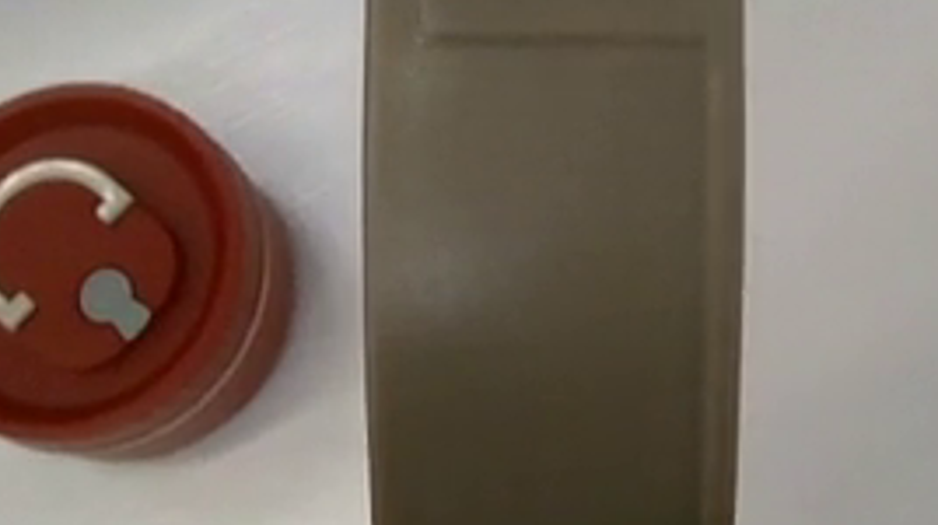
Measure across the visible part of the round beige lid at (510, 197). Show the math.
True span ≈ 1.9 cm
Edge pixels: (365, 197), (743, 197)
Span in pixels = 743 − 365 = 378 px
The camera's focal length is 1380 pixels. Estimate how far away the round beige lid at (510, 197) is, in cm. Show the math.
Depth = focal length × true span / span in pixels = 1380 × 1.9 / 378 = 6.9 cm
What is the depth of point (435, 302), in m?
0.070
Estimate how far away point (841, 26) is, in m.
0.479
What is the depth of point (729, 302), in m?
0.072
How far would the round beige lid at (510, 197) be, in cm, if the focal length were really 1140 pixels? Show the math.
Depth = focal length × true span / span in pixels = 1140 × 1.9 / 378 = 5.7 cm
